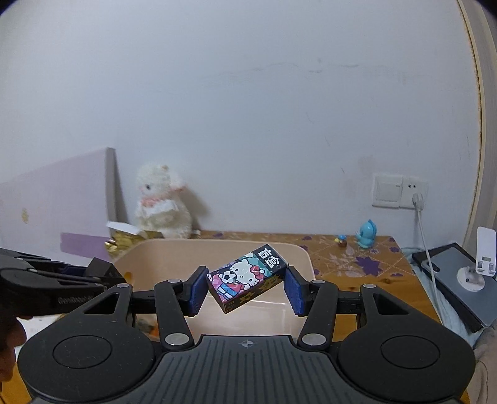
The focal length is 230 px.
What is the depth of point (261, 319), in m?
0.354
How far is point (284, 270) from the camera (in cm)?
13.4
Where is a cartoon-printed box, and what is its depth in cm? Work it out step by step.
Pixel: (242, 279)
Edge pixels: (213, 295), (282, 258)
Apparent span = √((282 - 213)² + (295 - 258)²) = 78 px
Real span ≈ 4.7 cm
Distance = focal length × real span / apparent span = 230 × 4.7 / 78 = 13.9 cm
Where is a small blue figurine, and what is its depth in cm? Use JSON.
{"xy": [366, 235], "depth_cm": 51.9}
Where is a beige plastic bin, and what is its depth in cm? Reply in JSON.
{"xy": [154, 261], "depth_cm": 39.9}
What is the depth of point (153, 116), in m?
0.589
